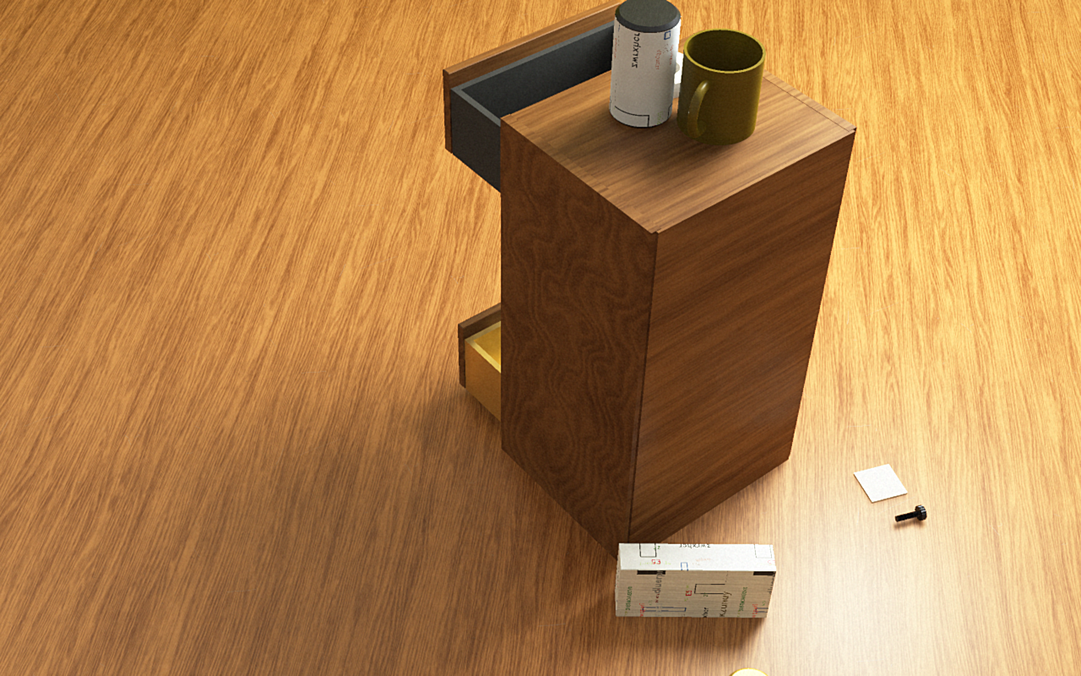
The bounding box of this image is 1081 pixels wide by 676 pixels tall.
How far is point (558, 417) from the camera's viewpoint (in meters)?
1.709

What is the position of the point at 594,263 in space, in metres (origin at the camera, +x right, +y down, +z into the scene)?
(0.056, -0.077, 1.495)

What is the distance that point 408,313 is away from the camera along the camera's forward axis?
2.061 metres

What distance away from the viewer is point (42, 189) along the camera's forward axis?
225.0cm

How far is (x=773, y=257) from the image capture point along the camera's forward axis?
1556mm

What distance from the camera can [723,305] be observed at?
1.546 metres

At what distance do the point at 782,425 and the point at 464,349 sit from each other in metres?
0.418

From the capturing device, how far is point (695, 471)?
5.651 feet

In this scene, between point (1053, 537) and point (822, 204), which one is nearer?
point (822, 204)

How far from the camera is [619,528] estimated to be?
1.707 meters

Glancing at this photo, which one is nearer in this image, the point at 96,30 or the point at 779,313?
the point at 779,313

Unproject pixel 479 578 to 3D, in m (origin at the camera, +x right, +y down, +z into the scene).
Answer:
(-0.073, 0.286, 1.727)

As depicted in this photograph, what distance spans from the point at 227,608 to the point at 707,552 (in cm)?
56.0

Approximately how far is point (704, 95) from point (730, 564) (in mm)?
532

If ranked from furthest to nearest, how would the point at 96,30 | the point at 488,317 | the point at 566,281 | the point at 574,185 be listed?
the point at 96,30 > the point at 488,317 > the point at 566,281 > the point at 574,185

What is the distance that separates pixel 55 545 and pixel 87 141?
832 mm

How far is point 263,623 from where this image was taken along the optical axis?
1675mm
